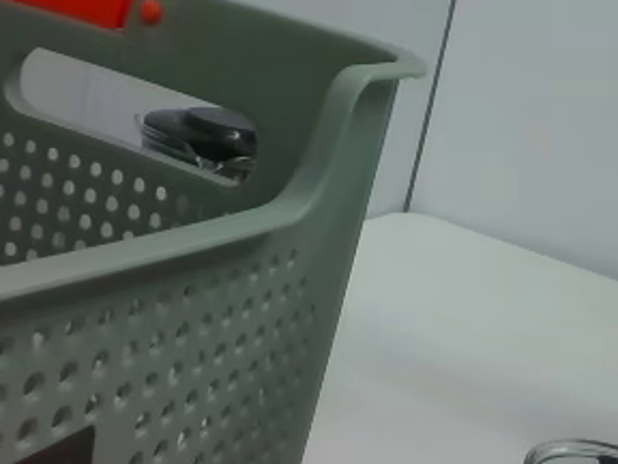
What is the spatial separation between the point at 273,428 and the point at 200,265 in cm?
8.9

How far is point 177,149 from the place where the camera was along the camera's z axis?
1.920ft

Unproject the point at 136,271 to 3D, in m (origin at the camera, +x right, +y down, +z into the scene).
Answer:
(-0.038, 0.009, 0.292)

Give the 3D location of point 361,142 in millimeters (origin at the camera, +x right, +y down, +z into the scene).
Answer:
(15, -25, 368)

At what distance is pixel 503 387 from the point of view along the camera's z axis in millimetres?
697

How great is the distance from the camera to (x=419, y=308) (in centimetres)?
79.3

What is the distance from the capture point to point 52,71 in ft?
2.090

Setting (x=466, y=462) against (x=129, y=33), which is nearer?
(x=129, y=33)

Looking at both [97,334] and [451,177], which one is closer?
[97,334]

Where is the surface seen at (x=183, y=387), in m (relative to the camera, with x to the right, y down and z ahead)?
(-0.031, 0.038, 0.328)

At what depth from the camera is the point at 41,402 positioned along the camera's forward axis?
27.9cm

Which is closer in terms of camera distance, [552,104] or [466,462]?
[466,462]

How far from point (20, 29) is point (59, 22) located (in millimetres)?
18

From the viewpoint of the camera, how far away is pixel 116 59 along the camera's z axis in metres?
0.478

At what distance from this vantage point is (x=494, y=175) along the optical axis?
976 millimetres

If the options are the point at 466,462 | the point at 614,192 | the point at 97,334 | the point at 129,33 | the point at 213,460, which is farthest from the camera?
the point at 614,192

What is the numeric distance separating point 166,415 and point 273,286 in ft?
0.155

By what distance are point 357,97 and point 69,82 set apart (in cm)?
33.1

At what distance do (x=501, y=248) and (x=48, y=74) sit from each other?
433 mm

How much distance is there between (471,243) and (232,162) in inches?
16.36

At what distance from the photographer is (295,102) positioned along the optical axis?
1.439 feet

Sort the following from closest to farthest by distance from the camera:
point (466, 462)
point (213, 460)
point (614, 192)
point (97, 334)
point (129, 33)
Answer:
1. point (97, 334)
2. point (213, 460)
3. point (129, 33)
4. point (466, 462)
5. point (614, 192)

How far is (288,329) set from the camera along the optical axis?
374 millimetres
